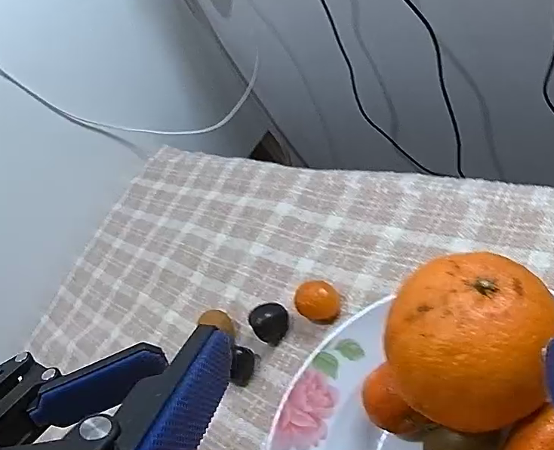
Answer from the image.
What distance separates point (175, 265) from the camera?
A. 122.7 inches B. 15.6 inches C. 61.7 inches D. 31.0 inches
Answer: B.
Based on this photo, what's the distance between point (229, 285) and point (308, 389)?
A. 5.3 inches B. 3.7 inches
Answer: A.
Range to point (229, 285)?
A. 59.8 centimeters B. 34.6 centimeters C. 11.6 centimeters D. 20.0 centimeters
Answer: B.
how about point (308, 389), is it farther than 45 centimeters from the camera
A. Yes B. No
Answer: B.
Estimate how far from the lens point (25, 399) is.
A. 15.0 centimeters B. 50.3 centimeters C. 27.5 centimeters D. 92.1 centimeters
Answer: A.
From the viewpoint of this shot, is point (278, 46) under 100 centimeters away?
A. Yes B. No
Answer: A.
